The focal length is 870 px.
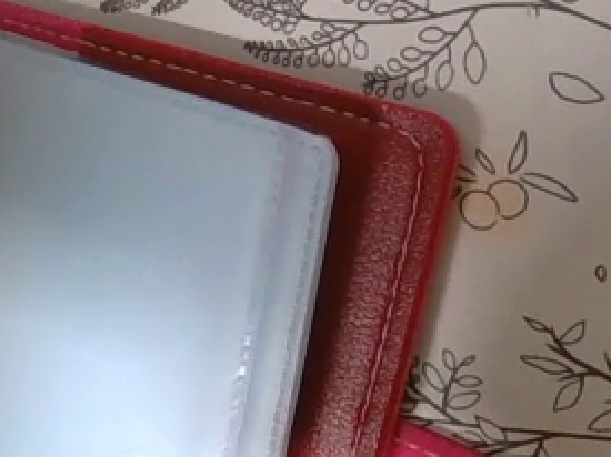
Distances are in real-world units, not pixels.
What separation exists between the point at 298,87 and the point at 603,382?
5.3 centimetres

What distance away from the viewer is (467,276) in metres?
0.110

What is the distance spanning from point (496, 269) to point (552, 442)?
0.075ft

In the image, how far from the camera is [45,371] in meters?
0.134

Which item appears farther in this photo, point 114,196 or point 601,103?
point 114,196

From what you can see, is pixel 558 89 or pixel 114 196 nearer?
pixel 558 89

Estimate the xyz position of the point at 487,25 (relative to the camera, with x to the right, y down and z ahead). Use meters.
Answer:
(0.022, -0.025, 0.104)

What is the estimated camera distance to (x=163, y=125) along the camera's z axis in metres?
0.117

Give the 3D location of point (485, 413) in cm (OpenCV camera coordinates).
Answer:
(2.3, 2.4, 11.3)

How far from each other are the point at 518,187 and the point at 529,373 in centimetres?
2.4

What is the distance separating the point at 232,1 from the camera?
119 mm

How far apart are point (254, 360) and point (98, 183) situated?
0.034m

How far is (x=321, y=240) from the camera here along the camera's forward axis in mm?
111

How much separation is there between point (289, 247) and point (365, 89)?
0.023 m

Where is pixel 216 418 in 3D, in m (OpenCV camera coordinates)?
(-0.012, 0.026, 0.121)

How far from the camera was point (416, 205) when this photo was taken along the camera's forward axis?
0.356 feet

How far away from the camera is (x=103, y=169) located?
0.123 m

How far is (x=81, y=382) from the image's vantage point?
13.1cm

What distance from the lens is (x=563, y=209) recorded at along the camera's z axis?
4.07 inches
